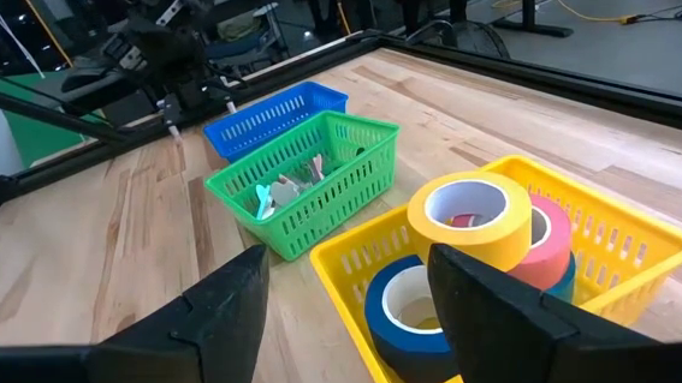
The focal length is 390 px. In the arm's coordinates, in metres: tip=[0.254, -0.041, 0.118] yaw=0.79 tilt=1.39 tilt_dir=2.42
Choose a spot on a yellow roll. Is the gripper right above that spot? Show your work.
Yellow roll: pixel (474, 192)
Spot straight below the gripper: below the picture
Offset right in the picture ≈ 0.061 m
Offset up in the picture ≈ 0.102 m
Picture right, in the arm's axes = (cos(yaw), sin(yaw)) = (cos(0.79), sin(0.79)) = (0.704, 0.710)
Picture up, in the arm's axes = (-sin(yaw), cos(yaw)) = (-0.710, 0.704)
Move = offset right × picture right + offset up × picture up = 0.061 × (0.704, 0.710) + 0.102 × (-0.710, 0.704) = (-0.029, 0.115) m
Target = tip + move = (0.254, -0.041) + (-0.029, 0.115) = (0.225, 0.074) m
Length of the move = √((-0.029)² + 0.115²) = 0.119 m
Lined up (within 0.02 m)? 0.119 ≥ 0.02, so no
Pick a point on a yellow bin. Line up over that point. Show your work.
Yellow bin: pixel (629, 247)
Spot straight below the gripper: below the picture
Offset right in the picture ≈ 0.123 m
Offset up in the picture ≈ 0.067 m
Picture right, in the arm's axes = (cos(yaw), sin(yaw)) = (cos(0.79), sin(0.79)) = (0.704, 0.710)
Picture up, in the arm's axes = (-sin(yaw), cos(yaw)) = (-0.710, 0.704)
Move = offset right × picture right + offset up × picture up = 0.123 × (0.704, 0.710) + 0.067 × (-0.710, 0.704) = (0.039, 0.134) m
Target = tip + move = (0.254, -0.041) + (0.039, 0.134) = (0.293, 0.093) m
Length of the move = √(0.039² + 0.134²) = 0.140 m
Already lined up (within 0.02 m)? 0.140 ≥ 0.02, so no
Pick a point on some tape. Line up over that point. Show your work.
Tape: pixel (399, 311)
Spot straight below the gripper: below the picture
Offset right in the picture ≈ 0.005 m
Offset up in the picture ≈ 0.057 m
Picture right, in the arm's axes = (cos(yaw), sin(yaw)) = (cos(0.79), sin(0.79)) = (0.704, 0.710)
Picture up, in the arm's axes = (-sin(yaw), cos(yaw)) = (-0.710, 0.704)
Move = offset right × picture right + offset up × picture up = 0.005 × (0.704, 0.710) + 0.057 × (-0.710, 0.704) = (-0.037, 0.044) m
Target = tip + move = (0.254, -0.041) + (-0.037, 0.044) = (0.217, 0.003) m
Length of the move = √((-0.037)² + 0.044²) = 0.057 m
Already lined up (within 0.02 m)? 0.057 ≥ 0.02, so no
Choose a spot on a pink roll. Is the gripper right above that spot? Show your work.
Pink roll: pixel (541, 269)
Spot straight below the gripper: below the picture
Offset right in the picture ≈ 0.078 m
Offset up in the picture ≈ 0.060 m
Picture right, in the arm's axes = (cos(yaw), sin(yaw)) = (cos(0.79), sin(0.79)) = (0.704, 0.710)
Picture up, in the arm's axes = (-sin(yaw), cos(yaw)) = (-0.710, 0.704)
Move = offset right × picture right + offset up × picture up = 0.078 × (0.704, 0.710) + 0.060 × (-0.710, 0.704) = (0.012, 0.098) m
Target = tip + move = (0.254, -0.041) + (0.012, 0.098) = (0.266, 0.057) m
Length of the move = √(0.012² + 0.098²) = 0.099 m
Lined up (within 0.02 m)? 0.099 ≥ 0.02, so no
